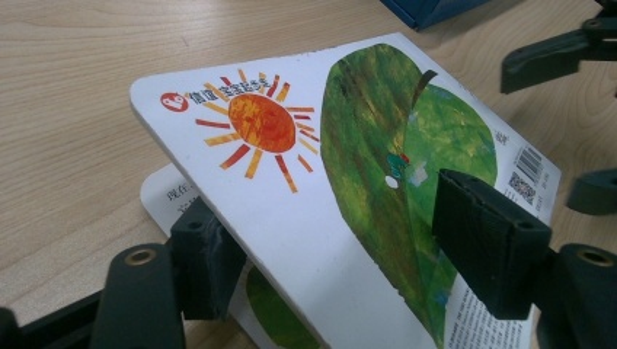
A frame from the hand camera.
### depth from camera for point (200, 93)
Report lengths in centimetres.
Approximately 8.5 cm

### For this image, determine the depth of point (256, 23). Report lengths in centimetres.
Approximately 19.1 cm

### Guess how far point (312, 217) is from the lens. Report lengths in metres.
Approximately 0.080 m

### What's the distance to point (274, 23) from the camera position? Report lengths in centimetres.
Approximately 19.6 cm

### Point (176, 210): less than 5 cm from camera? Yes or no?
No

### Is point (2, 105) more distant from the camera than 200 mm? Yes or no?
No

